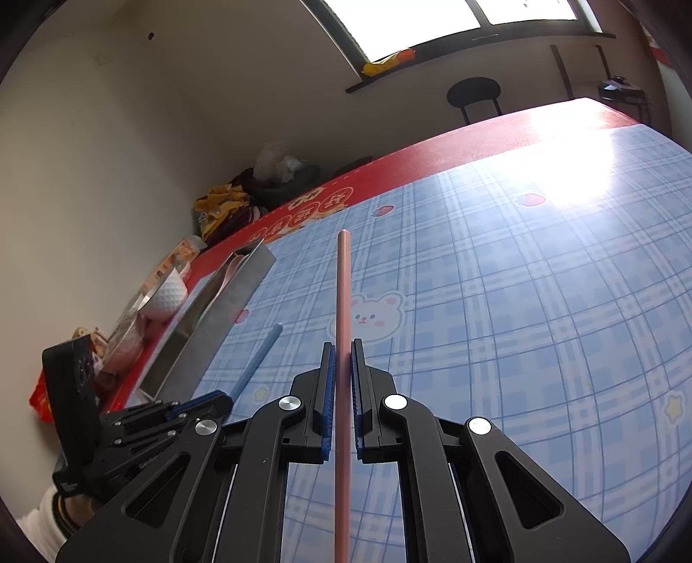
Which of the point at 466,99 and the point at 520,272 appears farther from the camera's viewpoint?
the point at 466,99

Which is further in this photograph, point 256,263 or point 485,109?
point 485,109

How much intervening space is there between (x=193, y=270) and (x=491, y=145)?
811mm

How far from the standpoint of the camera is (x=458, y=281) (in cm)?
18.0

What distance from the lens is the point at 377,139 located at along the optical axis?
3.601ft

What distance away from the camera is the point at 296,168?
1.07 metres

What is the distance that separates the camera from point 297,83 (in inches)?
38.30

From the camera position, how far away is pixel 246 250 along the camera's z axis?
408 millimetres

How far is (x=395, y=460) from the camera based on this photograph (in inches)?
2.59

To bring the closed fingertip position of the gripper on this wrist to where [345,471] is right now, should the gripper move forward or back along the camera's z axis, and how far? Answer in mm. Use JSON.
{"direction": "back", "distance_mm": 37}

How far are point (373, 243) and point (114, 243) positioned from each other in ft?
3.22

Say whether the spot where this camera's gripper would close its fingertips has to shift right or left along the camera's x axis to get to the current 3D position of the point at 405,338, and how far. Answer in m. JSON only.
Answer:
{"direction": "right", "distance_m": 0.042}

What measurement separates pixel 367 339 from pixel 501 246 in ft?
0.41

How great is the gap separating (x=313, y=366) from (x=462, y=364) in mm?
111

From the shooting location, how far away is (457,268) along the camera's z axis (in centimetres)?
19.0

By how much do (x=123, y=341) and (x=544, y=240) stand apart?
71.5cm

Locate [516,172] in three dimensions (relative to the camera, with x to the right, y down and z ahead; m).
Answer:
(0.196, -0.130, 0.232)

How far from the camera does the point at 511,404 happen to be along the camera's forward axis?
0.337ft

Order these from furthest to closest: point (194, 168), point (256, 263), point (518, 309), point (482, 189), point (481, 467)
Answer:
point (194, 168) > point (256, 263) > point (482, 189) > point (518, 309) > point (481, 467)

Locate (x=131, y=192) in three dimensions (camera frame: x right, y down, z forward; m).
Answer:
(-0.857, -0.388, 0.790)

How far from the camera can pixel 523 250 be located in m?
0.16

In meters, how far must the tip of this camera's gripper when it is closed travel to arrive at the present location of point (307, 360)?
0.09

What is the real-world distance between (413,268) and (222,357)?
9.07 inches

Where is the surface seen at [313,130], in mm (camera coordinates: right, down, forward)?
(-132, -760, 1127)

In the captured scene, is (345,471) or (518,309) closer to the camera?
(345,471)

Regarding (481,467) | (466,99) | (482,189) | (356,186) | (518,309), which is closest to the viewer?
(481,467)

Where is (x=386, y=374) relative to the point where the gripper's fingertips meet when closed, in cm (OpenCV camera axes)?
(1.6, -0.4, -3.2)
